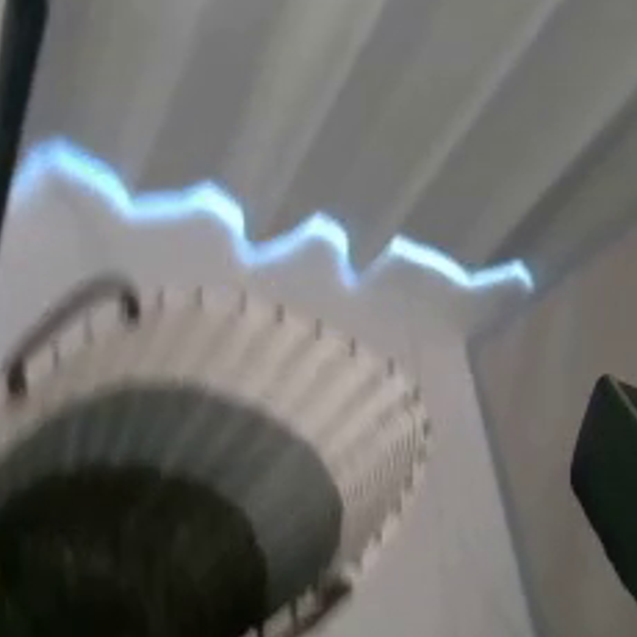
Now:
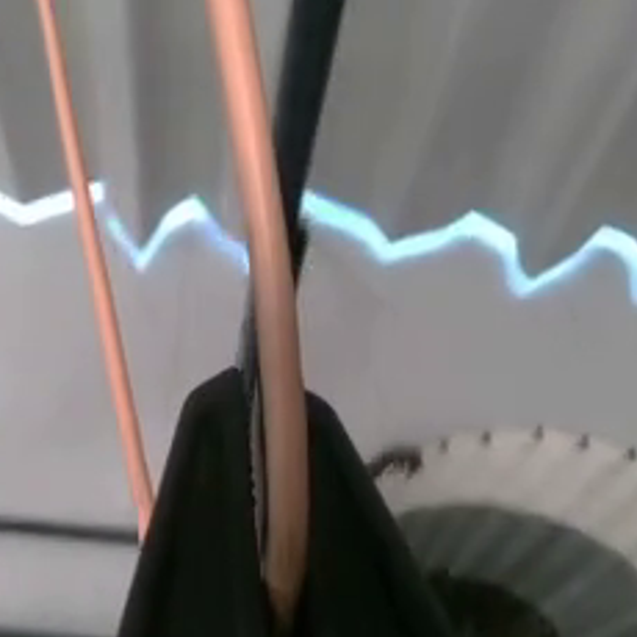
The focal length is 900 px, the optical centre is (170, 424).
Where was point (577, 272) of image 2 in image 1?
[295, 253]
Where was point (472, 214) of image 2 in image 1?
[206, 183]
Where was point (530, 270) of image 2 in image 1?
[254, 243]
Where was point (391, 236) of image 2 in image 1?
[133, 193]
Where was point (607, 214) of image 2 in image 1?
[319, 203]
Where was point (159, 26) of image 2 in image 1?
out of view
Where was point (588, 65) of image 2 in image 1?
[309, 49]
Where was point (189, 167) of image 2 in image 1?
out of view
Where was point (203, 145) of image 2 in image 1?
out of view
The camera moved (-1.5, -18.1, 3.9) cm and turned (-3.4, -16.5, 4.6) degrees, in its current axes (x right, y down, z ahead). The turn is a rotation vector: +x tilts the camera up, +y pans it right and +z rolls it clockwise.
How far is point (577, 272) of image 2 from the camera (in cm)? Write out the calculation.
Match in image 1: (295, 253)
Lens distortion: small
Without the rotation = (295, 253) rotated by (3.4, 16.5, -4.6) degrees = (564, 158)
Parallax in y = 158 - 272 = -114 px
Pixels from centre = 158 - 424 = -266 px
Depth = (focal length * move down - pixels from centre * move ahead) / parallax = (900 * (-18.1) - (-266) * 3.9) / (-114) = (-16290 - (-1037.4)) / (-114) = -15252.6 / (-114) = 133.8 cm
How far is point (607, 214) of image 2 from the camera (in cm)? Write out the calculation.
Match in image 1: (319, 203)
Lens distortion: small
Without the rotation = (319, 203) rotated by (3.4, 16.5, -4.6) degrees = (589, 97)
Parallax in y = 97 - 214 = -117 px
Pixels from centre = 97 - 424 = -327 px
Depth = (focal length * move down - pixels from centre * move ahead) / parallax = (900 * (-18.1) - (-327) * 3.9) / (-117) = (-16290 - (-1275.3)) / (-117) = -15014.7 / (-117) = 128.3 cm
